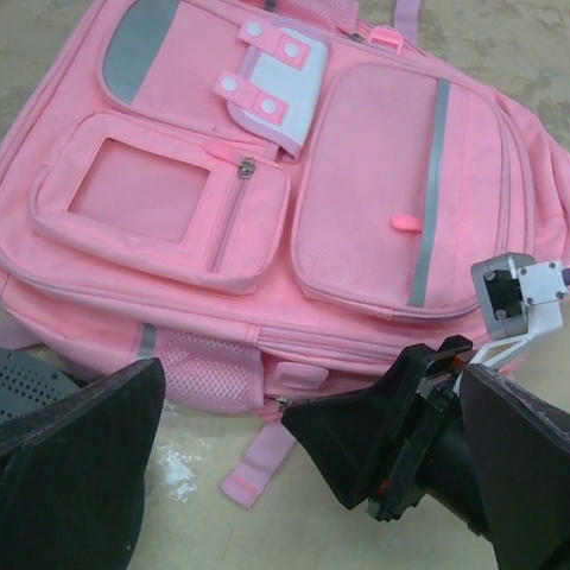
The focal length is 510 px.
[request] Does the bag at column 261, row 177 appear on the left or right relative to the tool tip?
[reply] Left
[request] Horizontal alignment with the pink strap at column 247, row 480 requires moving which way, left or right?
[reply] Left
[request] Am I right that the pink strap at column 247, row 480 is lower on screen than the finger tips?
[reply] Yes
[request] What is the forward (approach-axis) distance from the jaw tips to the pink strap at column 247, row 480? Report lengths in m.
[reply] 0.062 m
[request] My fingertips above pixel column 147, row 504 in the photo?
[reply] Yes
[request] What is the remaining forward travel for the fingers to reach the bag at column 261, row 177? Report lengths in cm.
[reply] 22.2 cm
